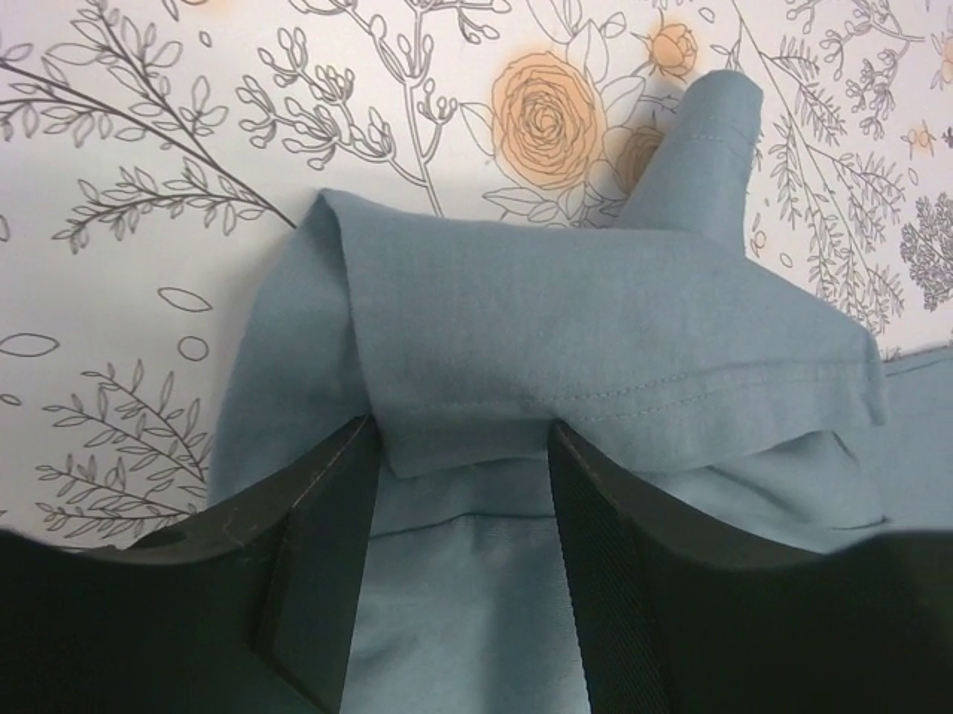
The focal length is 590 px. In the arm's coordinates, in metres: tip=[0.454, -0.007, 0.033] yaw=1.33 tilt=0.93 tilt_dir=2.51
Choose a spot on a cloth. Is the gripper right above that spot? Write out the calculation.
Cloth: pixel (730, 387)
Where the gripper would land: (459, 432)
Gap right in the image ≈ 0.077 m
Gap up in the image ≈ 0.011 m
Image right, in the arm's axes = (cos(yaw), sin(yaw)) = (cos(1.33), sin(1.33)) = (0.238, 0.971)
Image up, in the arm's axes = (-sin(yaw), cos(yaw)) = (-0.971, 0.238)
Move = gap right × image right + gap up × image up = 0.077 × (0.238, 0.971) + 0.011 × (-0.971, 0.238) = (0.008, 0.077) m
Target = tip + move = (0.454, -0.007) + (0.008, 0.077) = (0.462, 0.070) m
Length of the move = √(0.008² + 0.077²) = 0.077 m
Lined up (within 0.02 m)? 0.077 ≥ 0.02, so no
